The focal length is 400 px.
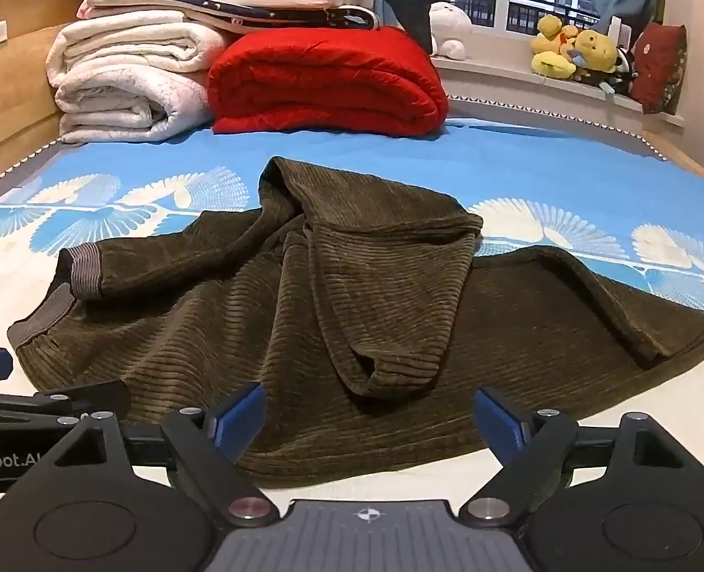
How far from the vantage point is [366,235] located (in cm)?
41.9

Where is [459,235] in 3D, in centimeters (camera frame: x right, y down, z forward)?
(11.9, -5.7, 43.4)

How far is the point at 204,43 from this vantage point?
829 mm

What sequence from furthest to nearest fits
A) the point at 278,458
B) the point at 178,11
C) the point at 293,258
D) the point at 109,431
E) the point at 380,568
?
the point at 178,11, the point at 293,258, the point at 278,458, the point at 109,431, the point at 380,568

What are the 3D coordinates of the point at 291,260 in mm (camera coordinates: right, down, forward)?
(-56, -24, 374)

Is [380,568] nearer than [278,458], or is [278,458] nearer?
[380,568]

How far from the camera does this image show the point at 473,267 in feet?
1.315

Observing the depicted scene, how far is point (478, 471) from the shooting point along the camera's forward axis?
0.790 ft

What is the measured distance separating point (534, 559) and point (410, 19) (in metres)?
1.147

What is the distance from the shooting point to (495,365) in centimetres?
29.9

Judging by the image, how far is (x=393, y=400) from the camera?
28.6cm

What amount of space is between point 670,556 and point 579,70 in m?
1.518

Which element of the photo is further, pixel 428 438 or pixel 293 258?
pixel 293 258

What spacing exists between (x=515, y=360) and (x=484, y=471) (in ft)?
0.330

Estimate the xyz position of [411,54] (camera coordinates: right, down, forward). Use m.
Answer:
(0.127, -0.537, 0.814)

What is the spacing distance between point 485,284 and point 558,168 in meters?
0.488

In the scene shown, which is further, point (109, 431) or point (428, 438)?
point (428, 438)

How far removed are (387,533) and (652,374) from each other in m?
0.352

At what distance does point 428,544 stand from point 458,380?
0.256m

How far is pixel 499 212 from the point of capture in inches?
22.31

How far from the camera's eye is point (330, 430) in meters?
0.273

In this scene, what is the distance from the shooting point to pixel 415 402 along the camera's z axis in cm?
28.3

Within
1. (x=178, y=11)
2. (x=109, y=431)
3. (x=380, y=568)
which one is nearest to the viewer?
(x=380, y=568)
